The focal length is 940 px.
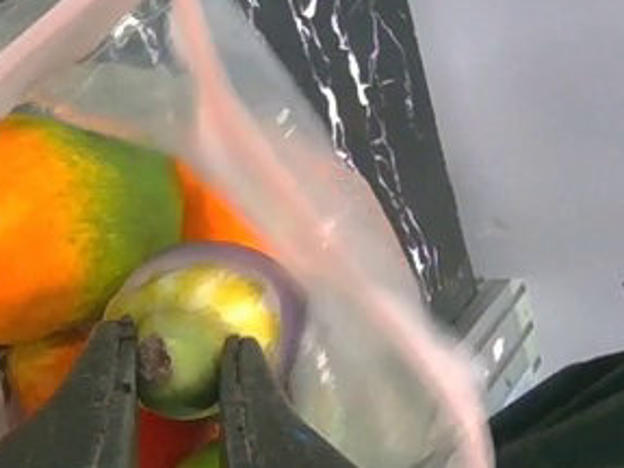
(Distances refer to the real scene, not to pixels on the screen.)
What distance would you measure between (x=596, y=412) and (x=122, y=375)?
0.359 ft

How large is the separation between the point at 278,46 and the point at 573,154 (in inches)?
9.83

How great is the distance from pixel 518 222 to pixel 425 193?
0.107 metres

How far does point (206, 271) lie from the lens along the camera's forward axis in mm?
149

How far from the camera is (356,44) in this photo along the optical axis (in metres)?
0.513

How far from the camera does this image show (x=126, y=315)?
0.145m

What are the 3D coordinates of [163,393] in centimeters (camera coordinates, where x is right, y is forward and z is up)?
(-2.3, 14.1, -2.4)

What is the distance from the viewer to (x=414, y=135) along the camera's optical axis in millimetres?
566

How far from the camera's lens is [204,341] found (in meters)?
0.142

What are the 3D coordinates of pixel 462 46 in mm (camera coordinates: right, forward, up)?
(95, 621, 121)

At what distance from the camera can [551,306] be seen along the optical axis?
672 mm

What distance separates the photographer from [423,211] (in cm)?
57.1

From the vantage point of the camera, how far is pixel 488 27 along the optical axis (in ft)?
1.998

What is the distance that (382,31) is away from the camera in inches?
21.15

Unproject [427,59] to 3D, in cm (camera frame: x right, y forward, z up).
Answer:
(7.4, 63.2, 11.5)
